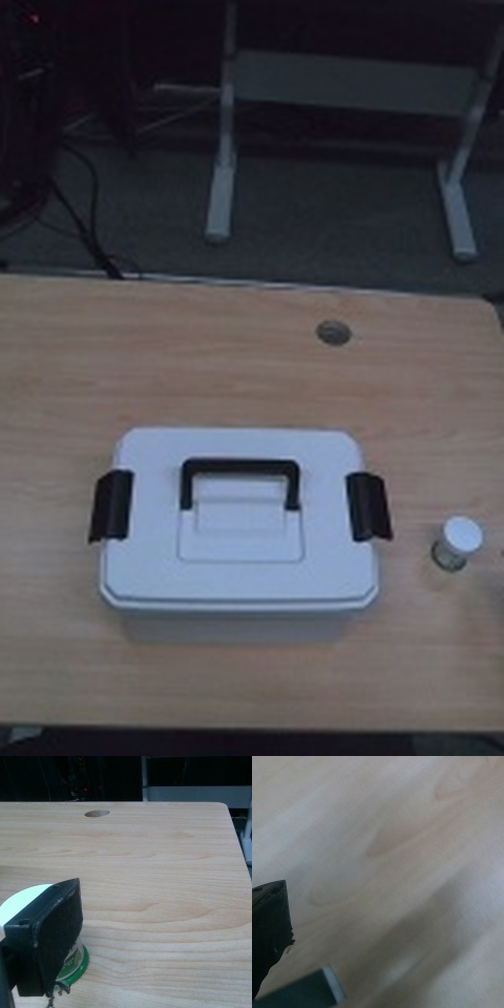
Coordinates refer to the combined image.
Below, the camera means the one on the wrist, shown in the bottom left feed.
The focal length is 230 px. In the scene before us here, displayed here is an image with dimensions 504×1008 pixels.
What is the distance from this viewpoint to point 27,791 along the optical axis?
5.494 ft

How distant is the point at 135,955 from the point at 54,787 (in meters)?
1.838

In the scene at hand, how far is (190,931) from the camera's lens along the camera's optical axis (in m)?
0.175

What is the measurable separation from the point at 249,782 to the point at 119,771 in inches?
40.89

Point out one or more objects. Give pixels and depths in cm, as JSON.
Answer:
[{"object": "jar", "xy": [15, 904], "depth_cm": 13.7}]

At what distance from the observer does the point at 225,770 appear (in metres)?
1.628

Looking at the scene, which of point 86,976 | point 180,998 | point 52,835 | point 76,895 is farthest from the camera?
point 52,835

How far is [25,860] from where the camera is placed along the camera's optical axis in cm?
30.7

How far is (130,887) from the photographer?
23.3 cm

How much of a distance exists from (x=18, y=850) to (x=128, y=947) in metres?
0.243

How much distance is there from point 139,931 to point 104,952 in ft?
0.104

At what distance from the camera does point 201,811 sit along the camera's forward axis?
41.8 centimetres

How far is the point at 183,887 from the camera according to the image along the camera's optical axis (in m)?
0.224

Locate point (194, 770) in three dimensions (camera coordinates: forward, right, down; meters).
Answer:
(1.678, 0.521, -0.846)

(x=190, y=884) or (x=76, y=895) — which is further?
(x=190, y=884)

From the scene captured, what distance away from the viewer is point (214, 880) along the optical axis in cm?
22.8

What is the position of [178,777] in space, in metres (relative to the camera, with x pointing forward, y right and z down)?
(1.741, 0.406, -0.814)

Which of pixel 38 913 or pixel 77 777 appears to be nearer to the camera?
pixel 38 913
